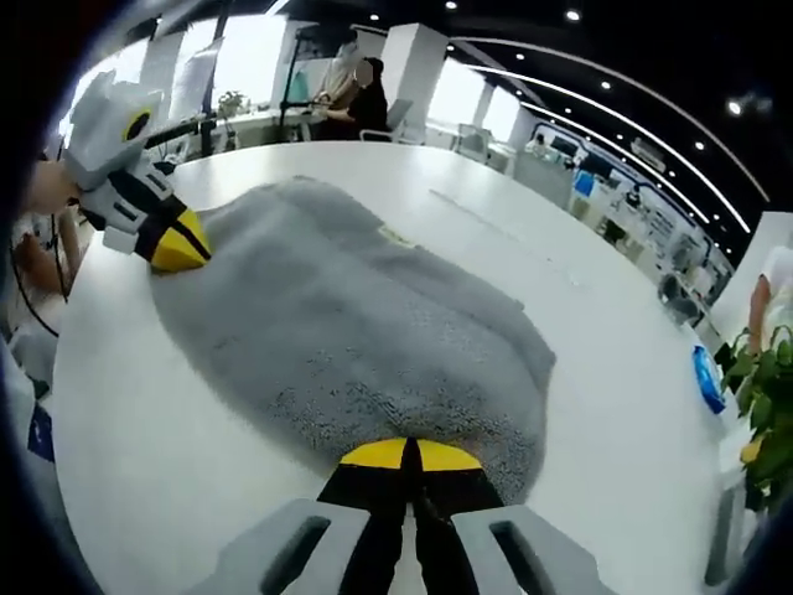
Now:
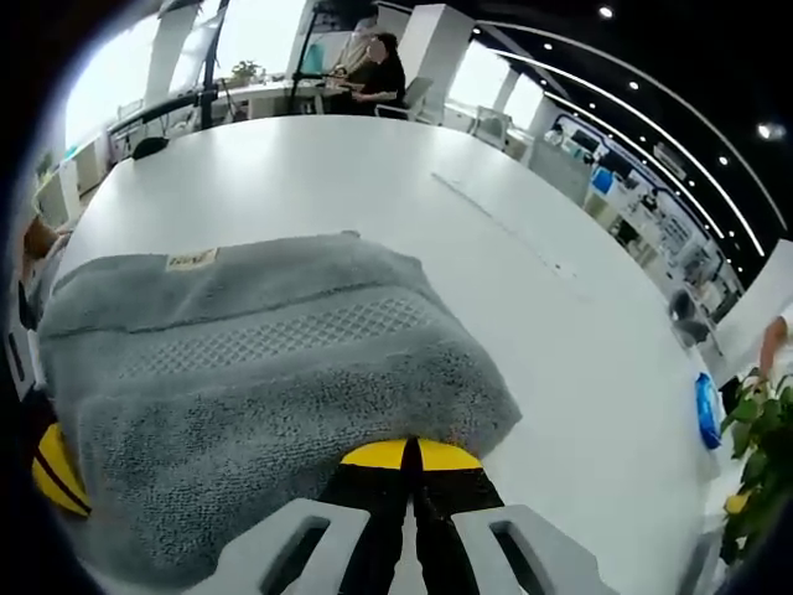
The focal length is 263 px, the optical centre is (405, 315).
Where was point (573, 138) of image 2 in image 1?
[552, 145]
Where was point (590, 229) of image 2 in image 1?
[575, 230]
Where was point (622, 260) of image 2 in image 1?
[608, 255]
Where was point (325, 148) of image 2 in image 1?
[326, 172]
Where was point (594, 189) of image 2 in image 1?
[576, 192]
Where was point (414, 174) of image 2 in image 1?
[411, 192]
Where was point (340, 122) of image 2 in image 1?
[334, 148]
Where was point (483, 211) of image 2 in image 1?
[476, 221]
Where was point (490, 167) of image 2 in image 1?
[476, 182]
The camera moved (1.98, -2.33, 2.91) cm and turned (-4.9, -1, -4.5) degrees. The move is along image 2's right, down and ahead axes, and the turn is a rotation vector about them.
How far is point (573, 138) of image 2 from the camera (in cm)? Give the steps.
Same point in image 1: (552, 145)
Lens distortion: too large to triangulate
Depth: about 355.5 cm
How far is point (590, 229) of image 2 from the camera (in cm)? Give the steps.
Same point in image 1: (575, 230)
Lens distortion: too large to triangulate
Depth: about 50.8 cm
